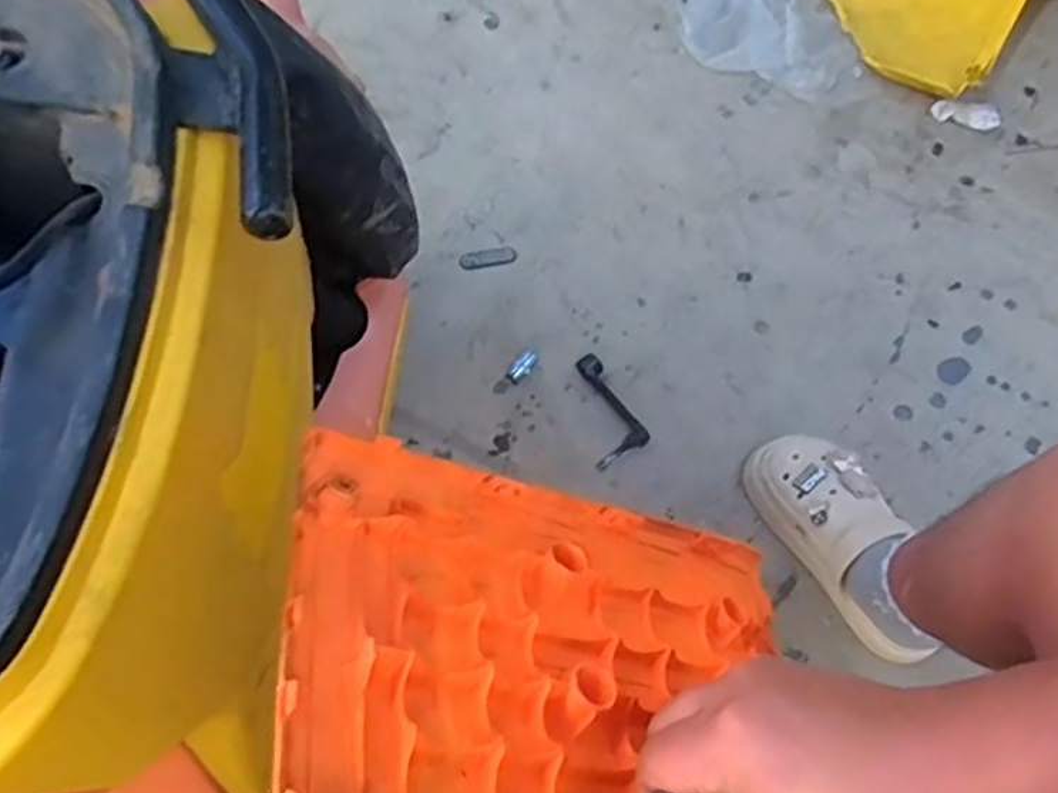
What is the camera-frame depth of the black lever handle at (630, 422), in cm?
95.7
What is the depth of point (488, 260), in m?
1.038
